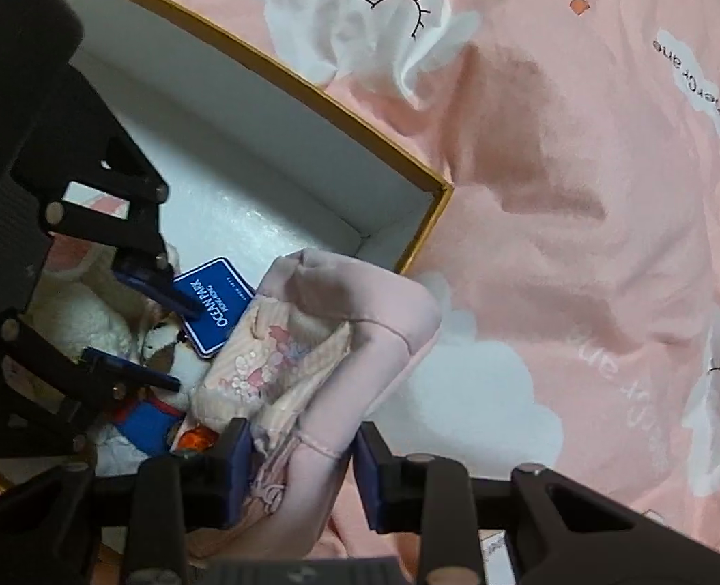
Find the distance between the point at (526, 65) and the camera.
29.4cm.
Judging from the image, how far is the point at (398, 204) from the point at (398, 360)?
13.7cm.
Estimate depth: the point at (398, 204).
26.4cm.
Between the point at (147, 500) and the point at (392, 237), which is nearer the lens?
The point at (147, 500).
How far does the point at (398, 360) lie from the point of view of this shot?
14.4cm.
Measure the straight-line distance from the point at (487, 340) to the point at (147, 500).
24.2cm.
